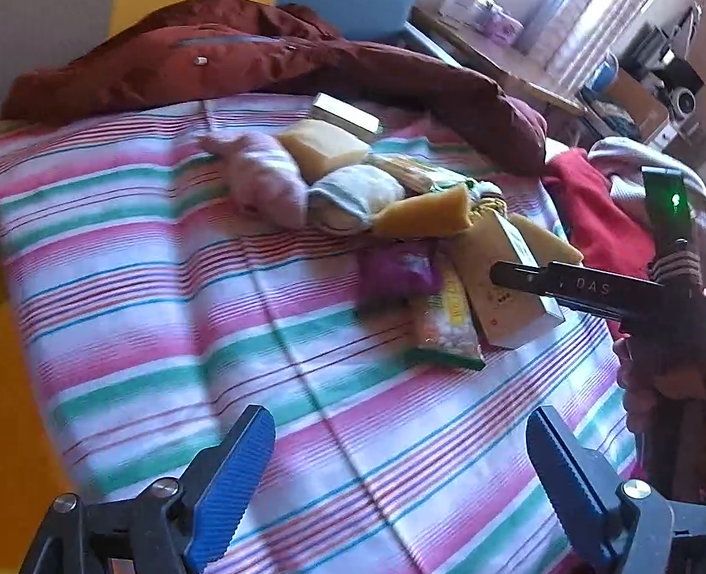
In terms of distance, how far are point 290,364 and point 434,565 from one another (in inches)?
5.75

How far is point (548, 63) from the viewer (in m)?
1.28

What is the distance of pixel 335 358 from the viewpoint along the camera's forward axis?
23.8 centimetres

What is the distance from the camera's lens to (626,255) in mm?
392

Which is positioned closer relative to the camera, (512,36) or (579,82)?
(512,36)

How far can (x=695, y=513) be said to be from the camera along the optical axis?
49 mm

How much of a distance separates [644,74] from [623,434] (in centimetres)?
242.4

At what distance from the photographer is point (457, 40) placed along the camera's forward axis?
94.0 centimetres

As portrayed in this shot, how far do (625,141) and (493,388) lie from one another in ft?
1.62

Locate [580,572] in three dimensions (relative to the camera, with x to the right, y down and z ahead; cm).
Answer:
(15.7, 20.7, 18.3)

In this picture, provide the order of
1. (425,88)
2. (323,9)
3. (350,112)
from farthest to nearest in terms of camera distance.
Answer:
(323,9) > (425,88) > (350,112)

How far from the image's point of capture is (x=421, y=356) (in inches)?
10.26

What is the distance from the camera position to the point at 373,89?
17.89 inches

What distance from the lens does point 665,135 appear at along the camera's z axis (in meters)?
1.54

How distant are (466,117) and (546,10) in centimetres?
132.3

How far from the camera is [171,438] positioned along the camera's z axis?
0.587 ft

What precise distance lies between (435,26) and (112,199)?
1145 mm

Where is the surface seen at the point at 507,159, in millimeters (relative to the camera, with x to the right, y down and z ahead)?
(213, -182, 489)

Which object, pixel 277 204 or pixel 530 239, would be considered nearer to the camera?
pixel 277 204

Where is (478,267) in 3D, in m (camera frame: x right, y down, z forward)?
(0.097, -0.016, 0.288)

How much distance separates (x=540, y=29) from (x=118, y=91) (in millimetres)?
1631

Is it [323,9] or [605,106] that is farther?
[605,106]

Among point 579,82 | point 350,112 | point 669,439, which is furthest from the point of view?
point 579,82
